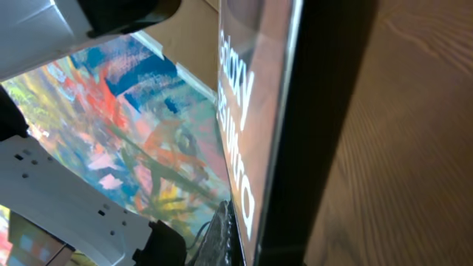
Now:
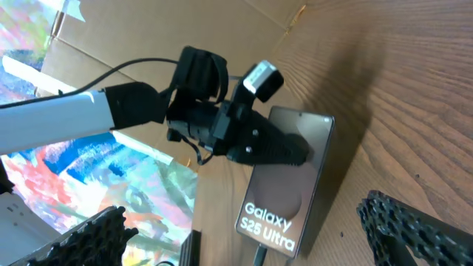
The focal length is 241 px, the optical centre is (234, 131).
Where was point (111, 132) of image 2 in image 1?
[175, 64]
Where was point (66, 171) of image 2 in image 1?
[123, 94]
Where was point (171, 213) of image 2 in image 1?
[215, 163]
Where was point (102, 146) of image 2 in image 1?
[162, 77]
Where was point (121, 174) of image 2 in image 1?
[175, 111]
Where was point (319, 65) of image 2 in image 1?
out of view
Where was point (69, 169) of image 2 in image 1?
[126, 93]
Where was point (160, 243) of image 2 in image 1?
[198, 188]
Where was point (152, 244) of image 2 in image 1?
[190, 186]
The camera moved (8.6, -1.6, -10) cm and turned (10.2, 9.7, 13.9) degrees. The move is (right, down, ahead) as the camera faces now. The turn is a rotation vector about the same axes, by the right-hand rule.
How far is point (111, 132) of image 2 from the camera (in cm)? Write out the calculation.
In image 1: (175, 64)
Lens distortion: small
Corrected for the turn = (175, 64) rotated by (-10.2, -9.7, -13.9) degrees = (122, 127)
Parallax in x = 122 - 111 = 11 px
Pixels from centre = 122 - 234 = -112 px
Depth = (focal length * move right - pixels from centre * move ahead) / parallax = (241 * 8.6 - (-112) * (-10)) / 11 = (2072.6 - 1120) / 11 = 952.6 / 11 = 86.6 cm
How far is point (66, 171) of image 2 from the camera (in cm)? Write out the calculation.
In image 1: (123, 94)
Lens distortion: small
Corrected for the turn = (123, 94) rotated by (-10.2, -9.7, -13.9) degrees = (68, 171)
Parallax in x = 68 - 66 = 2 px, too small to triangulate
Depth ≈ 92.0 cm
